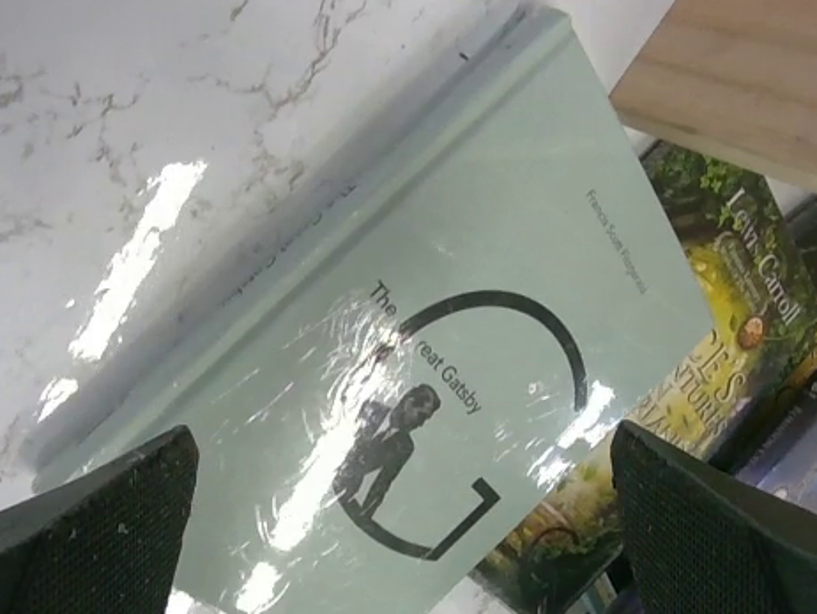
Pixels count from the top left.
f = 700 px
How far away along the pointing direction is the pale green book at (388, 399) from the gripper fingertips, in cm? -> 5.6
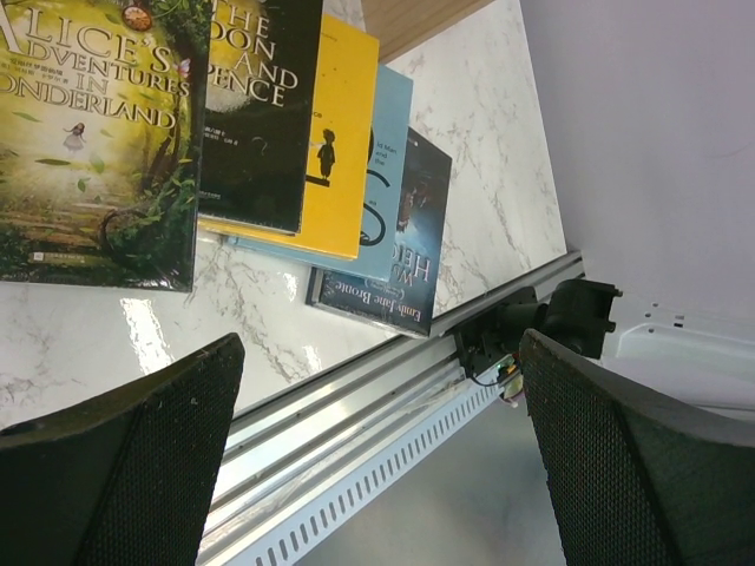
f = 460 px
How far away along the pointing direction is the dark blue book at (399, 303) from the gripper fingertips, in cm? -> 20.3
